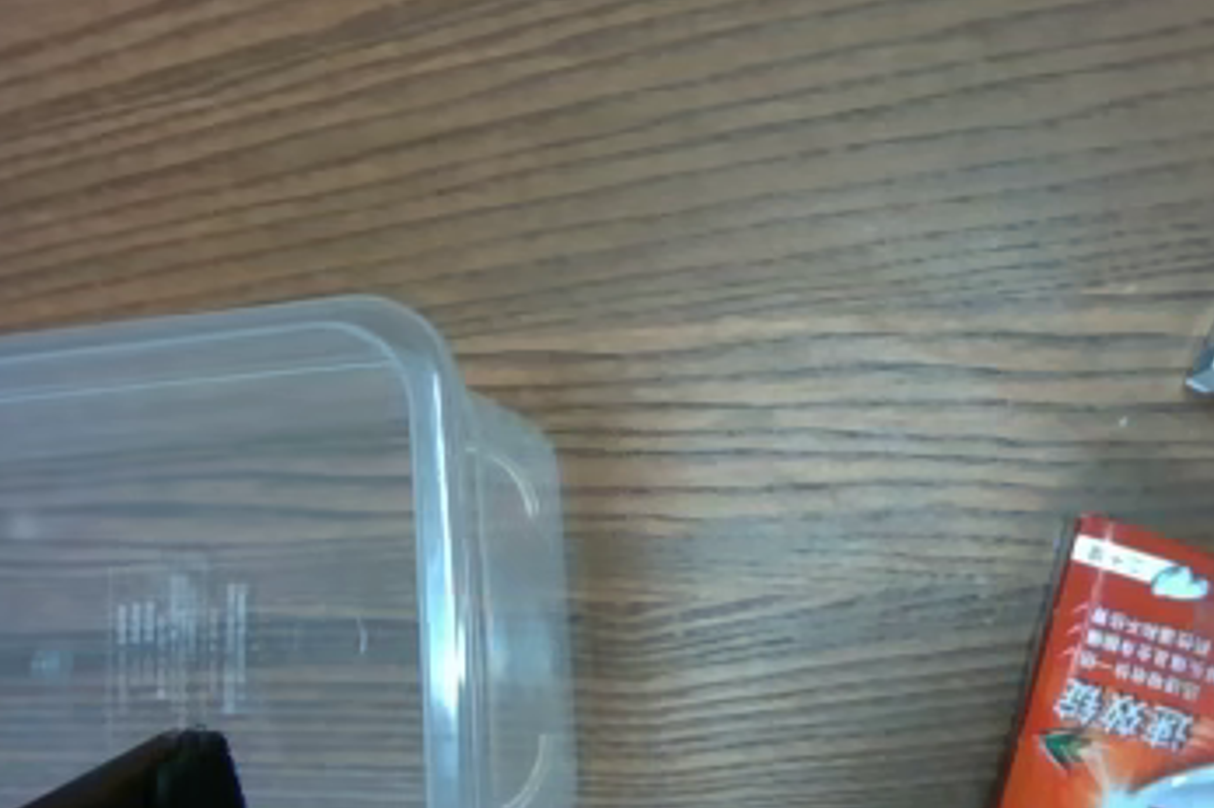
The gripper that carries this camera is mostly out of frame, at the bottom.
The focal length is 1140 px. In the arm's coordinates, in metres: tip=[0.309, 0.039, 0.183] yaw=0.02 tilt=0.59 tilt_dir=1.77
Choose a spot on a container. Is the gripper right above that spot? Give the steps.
Container: pixel (29, 547)
Going straight down, the gripper lands at: (857, 632)
Offset right in the picture ≈ -0.236 m
Offset up in the picture ≈ 0.020 m
Picture right, in the arm's axes = (cos(yaw), sin(yaw)) = (cos(0.02), sin(0.02)) = (1.000, 0.020)
Picture up, in the arm's axes = (-sin(yaw), cos(yaw)) = (-0.020, 1.000)
Move = offset right * picture right + offset up * picture up = -0.236 * (1.000, 0.020) + 0.020 * (-0.020, 1.000) = (-0.236, 0.015) m
Target = tip + move = (0.309, 0.039) + (-0.236, 0.015) = (0.073, 0.054) m
Distance to move = sqrt((-0.236)^2 + 0.015^2) = 0.236 m
Lined up (within 0.02 m)? 0.236 >= 0.02, so no
